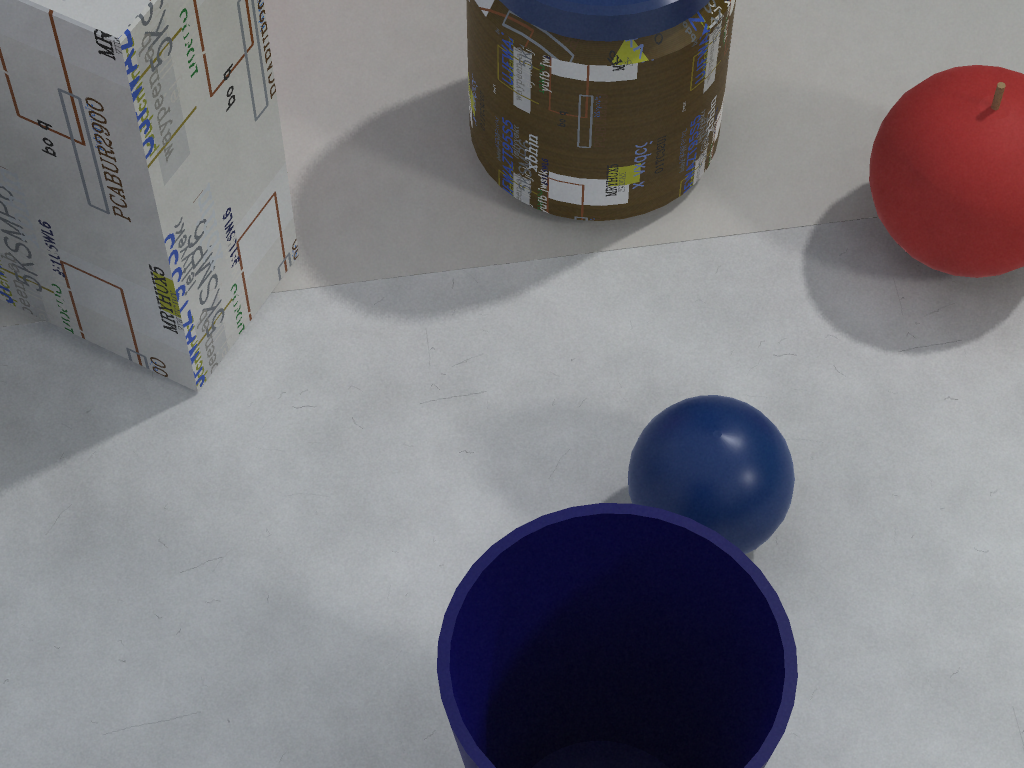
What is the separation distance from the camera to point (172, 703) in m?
0.625

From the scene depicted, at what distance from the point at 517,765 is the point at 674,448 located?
10.0 cm

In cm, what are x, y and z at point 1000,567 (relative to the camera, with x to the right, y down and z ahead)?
(14.6, 5.5, 64.9)

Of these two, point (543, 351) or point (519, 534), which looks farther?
point (543, 351)

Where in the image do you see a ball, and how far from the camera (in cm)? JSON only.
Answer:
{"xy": [715, 468], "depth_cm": 61.3}

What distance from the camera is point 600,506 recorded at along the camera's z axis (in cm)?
53.3

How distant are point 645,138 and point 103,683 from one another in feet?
0.772

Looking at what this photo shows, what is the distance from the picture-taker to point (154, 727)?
0.621 meters

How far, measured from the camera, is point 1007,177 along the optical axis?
0.659 meters

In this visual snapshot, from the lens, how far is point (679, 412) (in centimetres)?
62.7

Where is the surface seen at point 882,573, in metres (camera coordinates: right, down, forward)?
(0.111, 0.057, 0.648)

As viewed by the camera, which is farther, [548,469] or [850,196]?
[850,196]

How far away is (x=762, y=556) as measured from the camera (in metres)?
0.651

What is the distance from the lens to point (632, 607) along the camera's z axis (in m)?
0.562

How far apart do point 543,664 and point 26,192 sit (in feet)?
0.683

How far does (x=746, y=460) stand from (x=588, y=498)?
0.065 m

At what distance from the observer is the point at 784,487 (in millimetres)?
624
